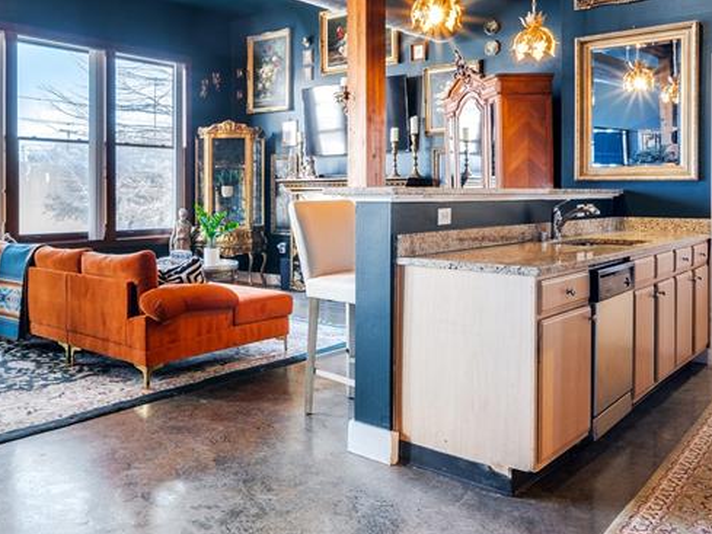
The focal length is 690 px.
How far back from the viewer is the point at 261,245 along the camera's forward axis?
29.7ft

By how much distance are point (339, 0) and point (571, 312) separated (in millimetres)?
4057

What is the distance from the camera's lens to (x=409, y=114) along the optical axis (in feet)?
26.2

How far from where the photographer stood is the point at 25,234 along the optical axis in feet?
24.2

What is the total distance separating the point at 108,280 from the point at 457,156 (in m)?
3.76

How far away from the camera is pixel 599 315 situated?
350 centimetres

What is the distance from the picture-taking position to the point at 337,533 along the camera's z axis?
269cm

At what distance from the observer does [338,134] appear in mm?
8518

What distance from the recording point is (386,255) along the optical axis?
3.28 metres

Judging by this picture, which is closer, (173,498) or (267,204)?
(173,498)

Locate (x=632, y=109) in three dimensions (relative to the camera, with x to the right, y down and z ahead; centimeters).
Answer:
(206, -123, 562)

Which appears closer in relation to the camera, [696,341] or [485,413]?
[485,413]

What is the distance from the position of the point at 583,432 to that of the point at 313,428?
1286mm

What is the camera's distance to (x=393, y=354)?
11.0 ft

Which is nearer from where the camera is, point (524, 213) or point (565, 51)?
point (524, 213)

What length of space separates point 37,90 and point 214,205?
268 cm

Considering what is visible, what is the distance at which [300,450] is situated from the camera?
11.4 feet

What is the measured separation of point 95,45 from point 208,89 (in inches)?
71.8

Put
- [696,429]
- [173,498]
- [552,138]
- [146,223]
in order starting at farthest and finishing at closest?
[146,223], [552,138], [696,429], [173,498]

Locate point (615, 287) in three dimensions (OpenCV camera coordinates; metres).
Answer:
(1.23, 0.08, 3.69)

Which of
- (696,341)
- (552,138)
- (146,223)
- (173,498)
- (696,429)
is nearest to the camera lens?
(173,498)

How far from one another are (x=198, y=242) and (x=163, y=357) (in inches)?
183

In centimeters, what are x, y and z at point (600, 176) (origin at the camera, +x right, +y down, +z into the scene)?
(186, -74, 579)
